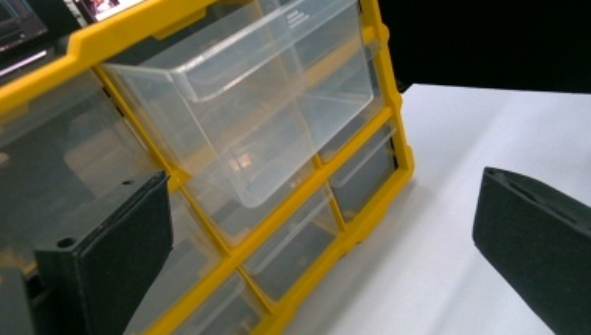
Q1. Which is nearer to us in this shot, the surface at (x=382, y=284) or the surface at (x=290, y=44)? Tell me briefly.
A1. The surface at (x=290, y=44) sits closer.

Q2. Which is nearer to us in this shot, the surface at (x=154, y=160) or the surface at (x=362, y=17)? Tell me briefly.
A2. The surface at (x=154, y=160) sits closer.

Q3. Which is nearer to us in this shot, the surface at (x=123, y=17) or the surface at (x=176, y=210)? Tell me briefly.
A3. The surface at (x=123, y=17) sits closer.

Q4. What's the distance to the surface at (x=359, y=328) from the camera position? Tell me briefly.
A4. Somewhere near 32.4 cm.

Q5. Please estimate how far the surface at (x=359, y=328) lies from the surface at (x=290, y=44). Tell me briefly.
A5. Roughly 28.1 cm.

